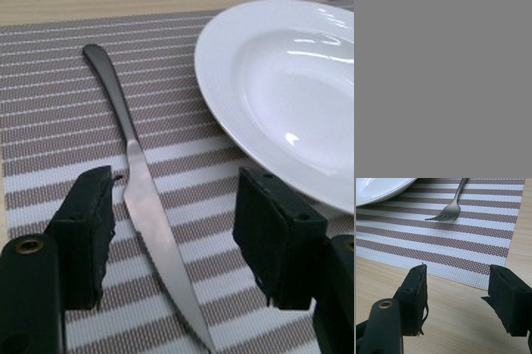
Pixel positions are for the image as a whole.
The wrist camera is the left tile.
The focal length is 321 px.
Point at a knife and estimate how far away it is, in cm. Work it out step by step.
Position in the image: (146, 193)
Edges: (127, 207), (157, 196)
Size in the image = sqrt((157 - 127)^2 + (207 - 196)^2) = 32 px
Physical size: about 2.0 cm
Distance from the camera = focal length * physical size / size in the image = 321 * 2.0 / 32 = 20.1 cm
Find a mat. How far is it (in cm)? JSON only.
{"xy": [36, 111], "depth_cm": 22.2}
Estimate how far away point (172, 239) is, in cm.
18.1
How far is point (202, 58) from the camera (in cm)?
22.0
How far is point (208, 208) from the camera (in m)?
0.198
